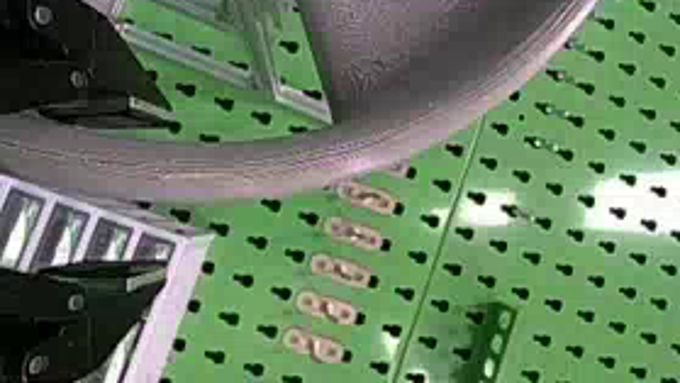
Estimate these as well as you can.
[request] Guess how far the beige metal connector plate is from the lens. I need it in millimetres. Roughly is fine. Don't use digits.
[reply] six hundred seventy-five millimetres
